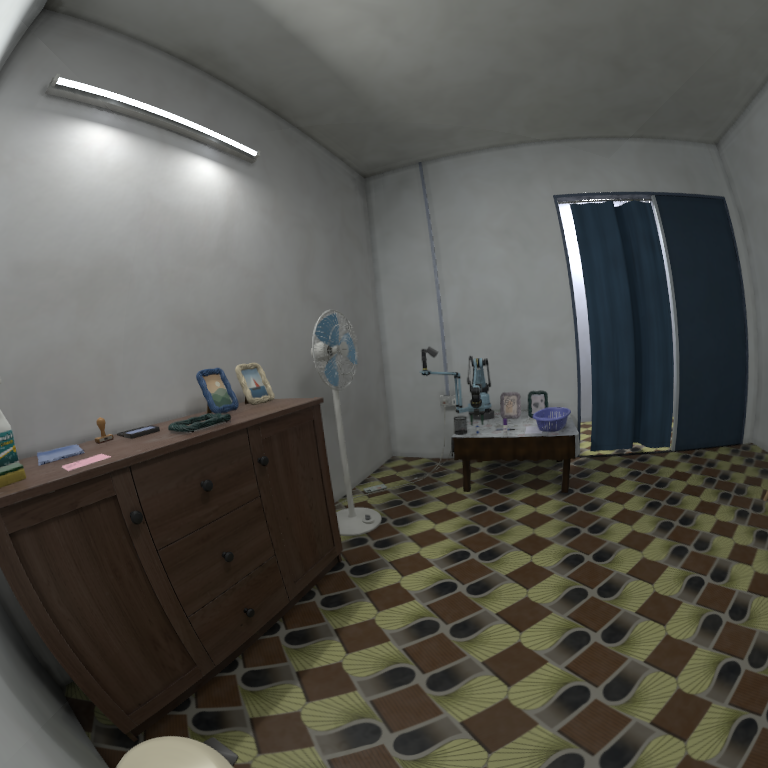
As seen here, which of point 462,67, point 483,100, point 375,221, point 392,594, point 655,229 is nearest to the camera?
point 392,594

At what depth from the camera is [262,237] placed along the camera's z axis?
158.2 centimetres

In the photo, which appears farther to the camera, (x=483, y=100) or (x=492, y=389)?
(x=492, y=389)

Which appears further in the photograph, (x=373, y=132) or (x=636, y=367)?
(x=636, y=367)

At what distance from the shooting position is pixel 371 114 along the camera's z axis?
1.740 meters

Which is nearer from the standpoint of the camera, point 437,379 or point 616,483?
point 616,483

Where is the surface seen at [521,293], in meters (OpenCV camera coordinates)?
(1.045, -0.688, 2.324)

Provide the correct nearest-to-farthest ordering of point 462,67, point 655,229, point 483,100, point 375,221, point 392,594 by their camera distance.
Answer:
point 392,594
point 462,67
point 483,100
point 655,229
point 375,221

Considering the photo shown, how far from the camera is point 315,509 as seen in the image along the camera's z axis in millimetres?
1278

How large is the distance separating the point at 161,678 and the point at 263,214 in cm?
204.6

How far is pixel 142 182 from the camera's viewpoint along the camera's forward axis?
0.910m

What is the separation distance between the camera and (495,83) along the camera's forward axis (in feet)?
4.551

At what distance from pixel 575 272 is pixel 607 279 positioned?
111.2cm

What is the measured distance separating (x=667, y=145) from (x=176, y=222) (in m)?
3.507

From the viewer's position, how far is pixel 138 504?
2.019 ft

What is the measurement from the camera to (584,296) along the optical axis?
3.021 metres

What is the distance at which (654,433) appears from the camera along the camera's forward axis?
2.005 metres

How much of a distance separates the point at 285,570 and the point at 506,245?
2526mm

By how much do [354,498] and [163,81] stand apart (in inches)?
105.49

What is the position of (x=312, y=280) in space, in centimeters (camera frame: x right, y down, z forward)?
(-44.9, -65.0, 199.5)

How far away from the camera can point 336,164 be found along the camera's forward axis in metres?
2.260

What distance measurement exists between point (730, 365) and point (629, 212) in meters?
1.488

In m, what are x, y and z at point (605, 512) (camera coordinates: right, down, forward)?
(1.214, 0.704, 1.452)
